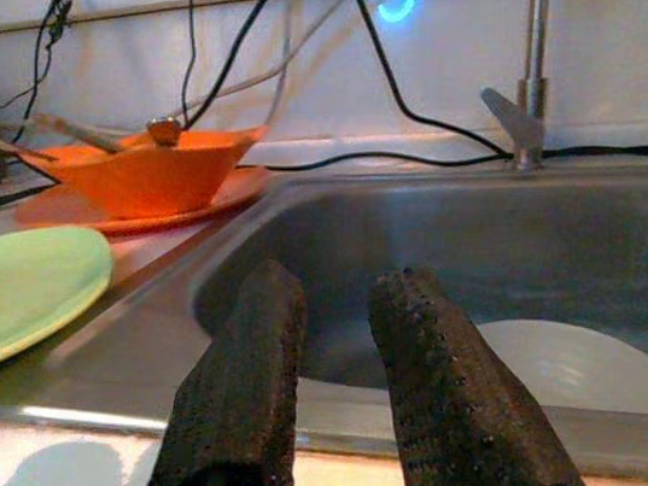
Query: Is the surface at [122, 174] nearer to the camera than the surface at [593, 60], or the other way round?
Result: the surface at [122, 174]
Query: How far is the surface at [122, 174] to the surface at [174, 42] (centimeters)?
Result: 29.1cm
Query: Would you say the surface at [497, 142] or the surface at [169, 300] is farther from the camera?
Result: the surface at [497, 142]
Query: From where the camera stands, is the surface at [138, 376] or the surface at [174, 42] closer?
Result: the surface at [138, 376]
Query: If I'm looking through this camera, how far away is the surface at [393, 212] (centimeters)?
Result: 47.7cm
